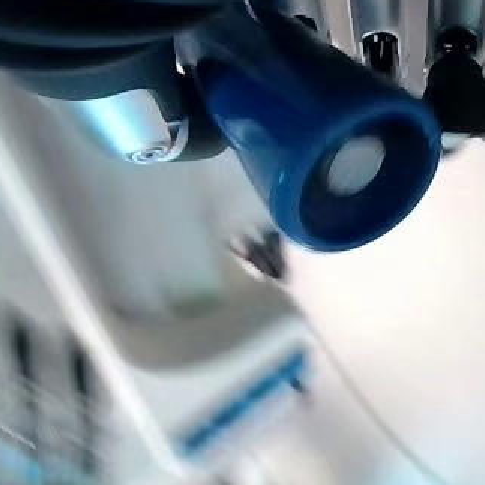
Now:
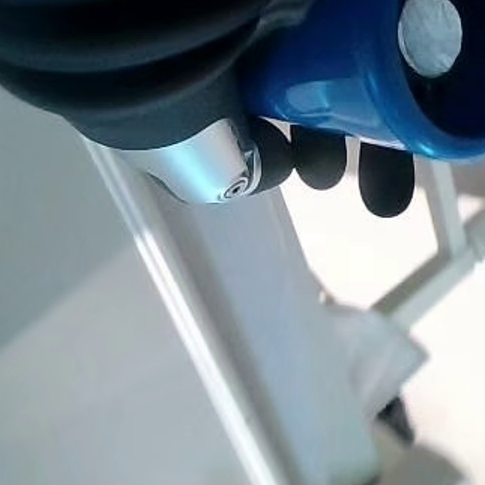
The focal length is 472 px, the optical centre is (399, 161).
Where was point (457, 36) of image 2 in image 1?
moved
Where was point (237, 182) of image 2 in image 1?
on the gripper
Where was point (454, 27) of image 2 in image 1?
moved
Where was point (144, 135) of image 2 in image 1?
on the gripper
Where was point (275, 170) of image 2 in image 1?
on the gripper
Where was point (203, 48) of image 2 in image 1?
on the gripper
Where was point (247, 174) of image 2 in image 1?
on the gripper
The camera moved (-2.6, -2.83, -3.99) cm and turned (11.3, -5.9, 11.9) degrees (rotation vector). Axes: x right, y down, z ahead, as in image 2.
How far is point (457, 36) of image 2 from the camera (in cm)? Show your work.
Same point in image 1: it moved, so can't triangulate
Depth ≈ 7.8 cm
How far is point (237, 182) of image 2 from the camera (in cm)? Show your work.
Same point in image 1: it moves with the camera, so can't triangulate
Depth ≈ 10.5 cm
